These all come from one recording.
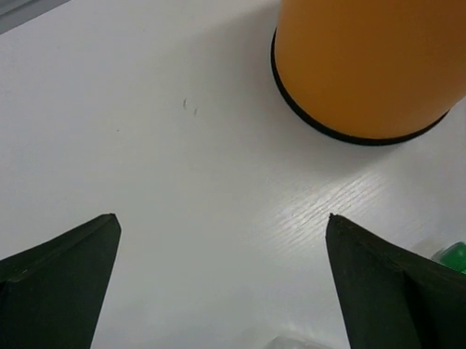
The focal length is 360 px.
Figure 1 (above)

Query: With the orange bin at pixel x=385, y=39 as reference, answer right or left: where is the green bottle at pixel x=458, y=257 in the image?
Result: right
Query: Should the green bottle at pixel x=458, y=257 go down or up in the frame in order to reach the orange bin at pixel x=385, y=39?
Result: up
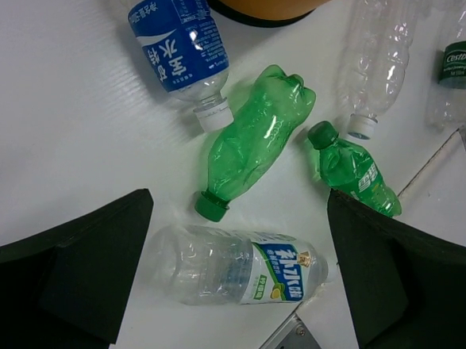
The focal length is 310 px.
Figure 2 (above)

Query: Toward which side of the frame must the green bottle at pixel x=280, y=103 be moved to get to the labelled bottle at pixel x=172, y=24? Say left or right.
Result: left
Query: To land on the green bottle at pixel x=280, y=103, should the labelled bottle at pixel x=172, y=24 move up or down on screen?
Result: down
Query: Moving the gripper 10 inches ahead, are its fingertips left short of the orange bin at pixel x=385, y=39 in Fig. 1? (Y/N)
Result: N.
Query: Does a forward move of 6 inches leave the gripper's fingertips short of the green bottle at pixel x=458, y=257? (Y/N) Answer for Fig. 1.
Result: N.
